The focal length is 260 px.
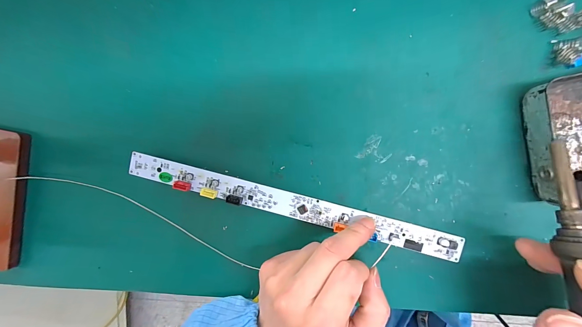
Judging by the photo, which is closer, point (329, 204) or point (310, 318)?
point (310, 318)

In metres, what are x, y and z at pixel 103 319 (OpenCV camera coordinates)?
(-0.595, 0.495, 0.809)

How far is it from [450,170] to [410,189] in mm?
35

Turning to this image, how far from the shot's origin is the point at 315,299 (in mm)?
163

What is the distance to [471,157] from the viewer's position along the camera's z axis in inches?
8.20

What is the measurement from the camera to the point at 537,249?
16.6cm

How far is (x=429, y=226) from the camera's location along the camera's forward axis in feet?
0.70

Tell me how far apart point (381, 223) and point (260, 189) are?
0.347 ft

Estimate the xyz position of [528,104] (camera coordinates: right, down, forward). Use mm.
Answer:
(178, -45, 192)

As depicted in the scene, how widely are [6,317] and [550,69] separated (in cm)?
106.9

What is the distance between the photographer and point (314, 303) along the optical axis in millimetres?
160

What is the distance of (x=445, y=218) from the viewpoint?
21.3 centimetres

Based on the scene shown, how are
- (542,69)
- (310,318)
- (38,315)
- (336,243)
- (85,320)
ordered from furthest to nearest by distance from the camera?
(85,320) > (38,315) > (542,69) > (336,243) > (310,318)

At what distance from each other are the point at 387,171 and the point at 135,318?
4.214 feet

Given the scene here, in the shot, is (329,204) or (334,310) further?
(329,204)

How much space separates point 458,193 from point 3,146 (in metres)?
0.42

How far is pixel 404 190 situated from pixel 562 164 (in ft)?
0.31

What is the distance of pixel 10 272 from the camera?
0.847 feet

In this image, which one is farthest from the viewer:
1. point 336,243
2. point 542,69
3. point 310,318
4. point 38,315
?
point 38,315

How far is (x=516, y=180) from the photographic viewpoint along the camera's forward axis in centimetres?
20.6

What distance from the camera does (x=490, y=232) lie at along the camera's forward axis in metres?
0.21

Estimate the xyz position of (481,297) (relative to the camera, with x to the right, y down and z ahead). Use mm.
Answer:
(158, 111, 211)

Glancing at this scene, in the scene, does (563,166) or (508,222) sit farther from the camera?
(508,222)
